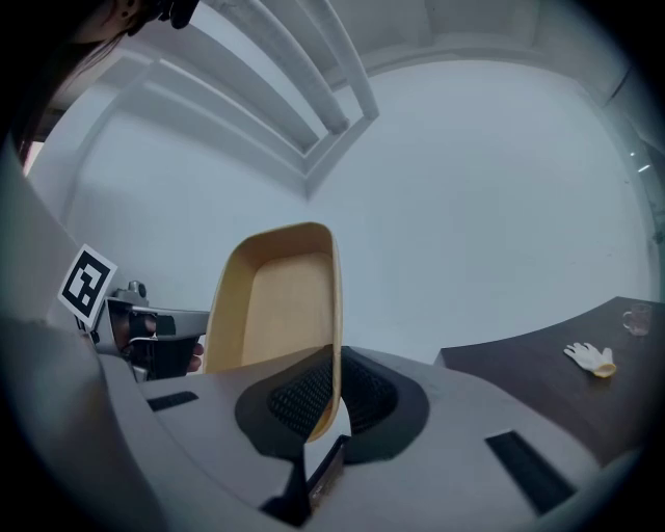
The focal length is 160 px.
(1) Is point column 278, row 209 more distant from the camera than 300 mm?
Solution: yes
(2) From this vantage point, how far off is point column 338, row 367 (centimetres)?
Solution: 9.2 cm
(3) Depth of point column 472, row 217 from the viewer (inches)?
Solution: 23.1 in
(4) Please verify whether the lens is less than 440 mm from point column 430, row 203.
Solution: no
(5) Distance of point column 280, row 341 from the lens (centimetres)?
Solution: 13.9 cm
